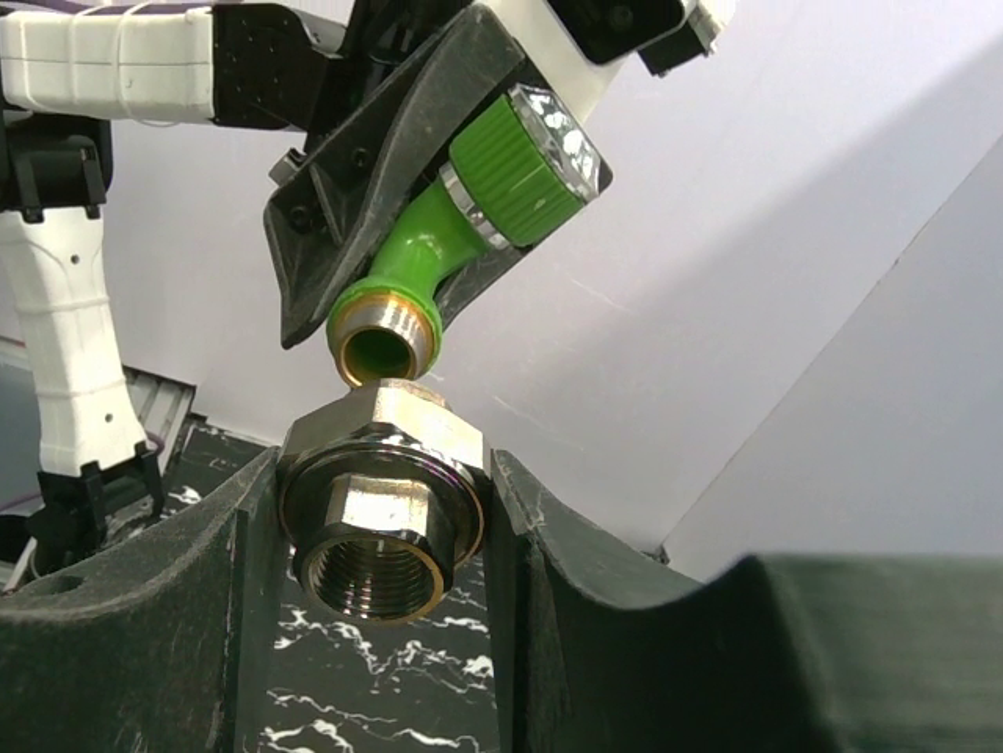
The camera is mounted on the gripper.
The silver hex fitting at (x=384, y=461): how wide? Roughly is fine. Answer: Approximately 4 centimeters.
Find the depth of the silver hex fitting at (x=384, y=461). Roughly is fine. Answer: Looks like 12 centimeters.
